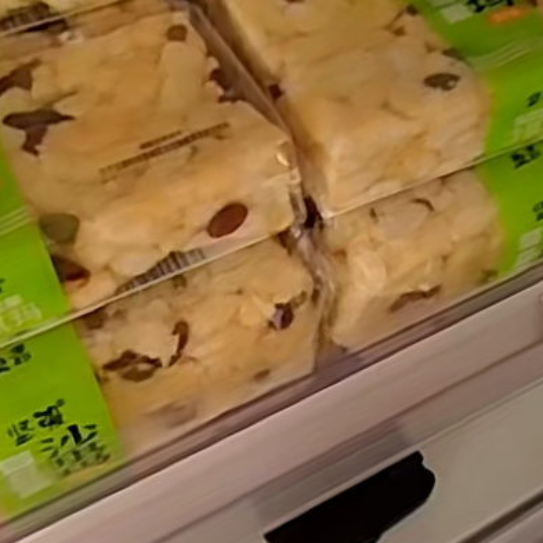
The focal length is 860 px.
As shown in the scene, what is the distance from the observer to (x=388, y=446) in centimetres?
56.9

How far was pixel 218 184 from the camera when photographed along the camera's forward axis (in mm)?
219

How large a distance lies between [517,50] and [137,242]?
0.12 metres

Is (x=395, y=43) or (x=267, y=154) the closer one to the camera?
(x=267, y=154)

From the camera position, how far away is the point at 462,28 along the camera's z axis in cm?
25.0

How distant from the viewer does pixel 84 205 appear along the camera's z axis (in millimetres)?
216

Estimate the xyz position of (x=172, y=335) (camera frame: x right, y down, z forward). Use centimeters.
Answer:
(-2.5, 1.6, 23.4)

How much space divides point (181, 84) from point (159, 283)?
56 millimetres

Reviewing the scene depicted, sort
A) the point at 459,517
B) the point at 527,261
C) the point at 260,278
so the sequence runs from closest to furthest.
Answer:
the point at 260,278 < the point at 527,261 < the point at 459,517

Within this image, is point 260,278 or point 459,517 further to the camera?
point 459,517

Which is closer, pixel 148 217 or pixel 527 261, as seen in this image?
pixel 148 217

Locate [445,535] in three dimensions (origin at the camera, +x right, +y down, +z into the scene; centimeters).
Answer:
(11.4, 17.1, 57.3)

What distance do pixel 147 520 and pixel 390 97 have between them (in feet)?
1.19

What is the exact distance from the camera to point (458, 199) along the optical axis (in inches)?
10.06

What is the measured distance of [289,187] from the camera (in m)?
0.23

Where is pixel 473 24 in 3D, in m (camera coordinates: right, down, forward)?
(0.061, -0.075, 0.251)

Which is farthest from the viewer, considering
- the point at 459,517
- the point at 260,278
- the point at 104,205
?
the point at 459,517

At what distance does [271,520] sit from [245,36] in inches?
14.94

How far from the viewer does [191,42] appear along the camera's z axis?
0.26 meters

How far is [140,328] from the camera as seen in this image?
23.4 cm

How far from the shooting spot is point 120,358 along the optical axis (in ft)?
0.77

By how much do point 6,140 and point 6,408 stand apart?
68 mm

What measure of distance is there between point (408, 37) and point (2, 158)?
0.387 feet
